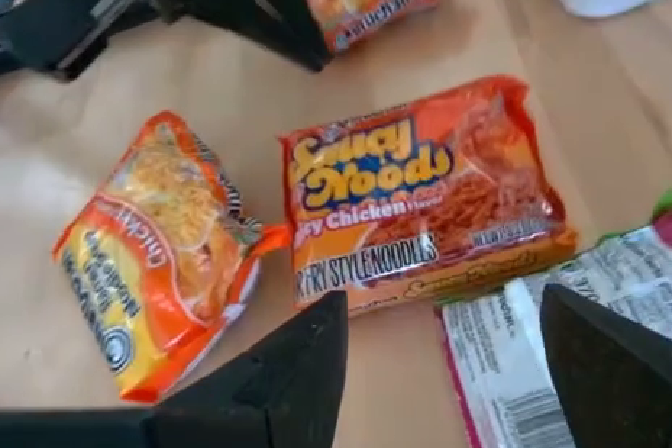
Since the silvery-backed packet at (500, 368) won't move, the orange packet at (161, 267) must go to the right in the image to meet it.
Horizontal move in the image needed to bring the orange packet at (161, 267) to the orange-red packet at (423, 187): right.
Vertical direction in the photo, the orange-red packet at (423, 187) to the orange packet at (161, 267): down.
